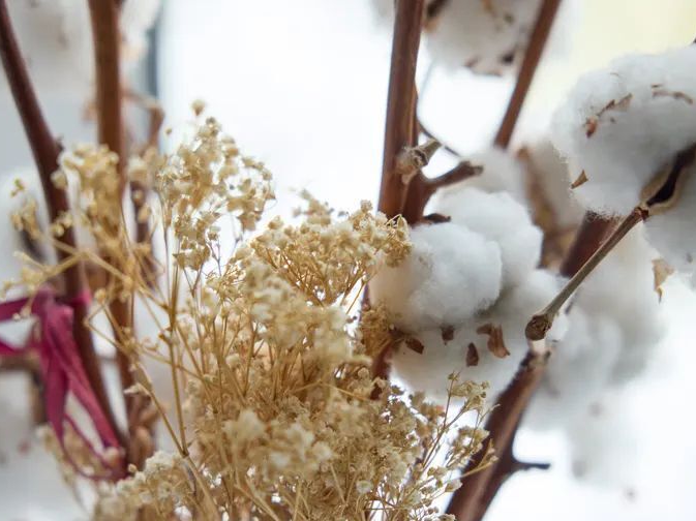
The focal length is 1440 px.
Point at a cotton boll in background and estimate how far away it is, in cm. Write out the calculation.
Pixel: (478, 342)
Endpoints: (403, 380), (560, 283)
Apparent span = sqrt((560 - 403)^2 + (380 - 283)^2) = 185 px
Physical span ≈ 5.6 cm
Depth = focal length * physical span / apparent span = 1440 * 5.6 / 185 = 43.6 cm
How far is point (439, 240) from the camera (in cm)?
42.8
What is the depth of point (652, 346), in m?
0.51
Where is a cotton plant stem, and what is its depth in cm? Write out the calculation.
Pixel: (580, 276)
Endpoints: (527, 338), (641, 207)
Apparent span = sqrt((641 - 527)^2 + (338 - 207)^2) = 174 px
Physical span ≈ 4.8 cm
Depth = focal length * physical span / apparent span = 1440 * 4.8 / 174 = 39.7 cm
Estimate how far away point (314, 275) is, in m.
0.42
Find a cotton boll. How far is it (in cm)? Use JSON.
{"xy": [659, 118], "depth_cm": 38.1}
